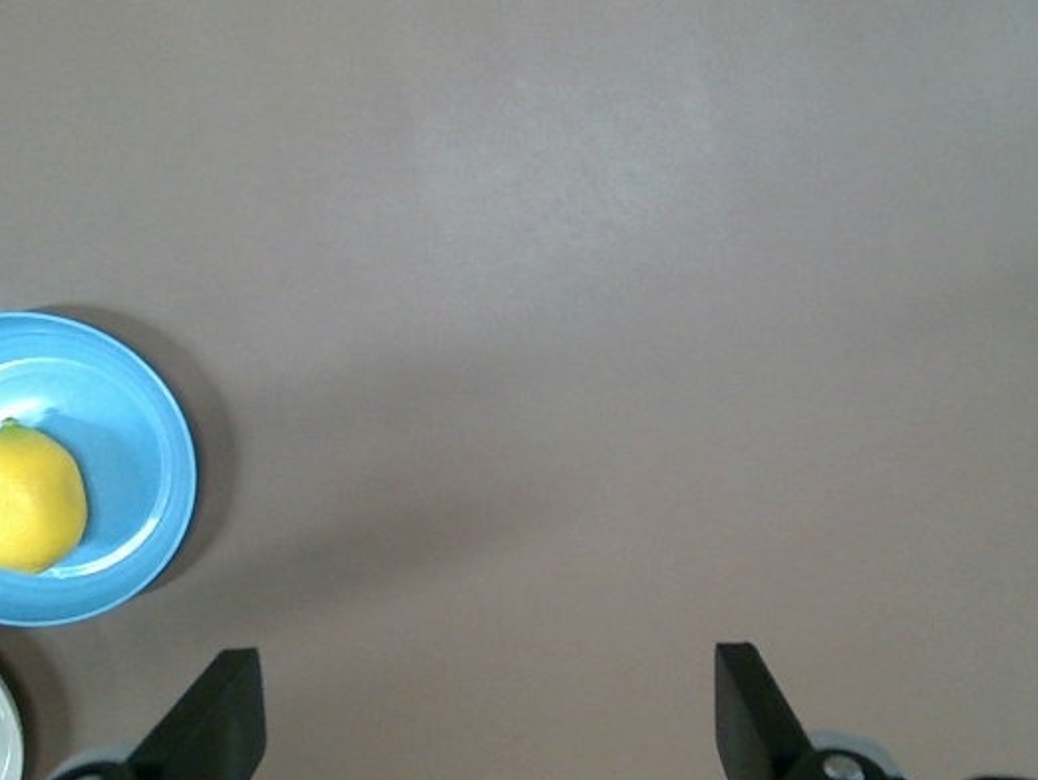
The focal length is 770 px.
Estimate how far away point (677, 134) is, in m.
0.511
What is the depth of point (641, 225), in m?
0.516
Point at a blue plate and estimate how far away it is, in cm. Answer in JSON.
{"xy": [40, 371], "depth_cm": 48.1}
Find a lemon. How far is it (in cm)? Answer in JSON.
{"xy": [22, 496], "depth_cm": 43.5}
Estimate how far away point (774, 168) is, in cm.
52.1
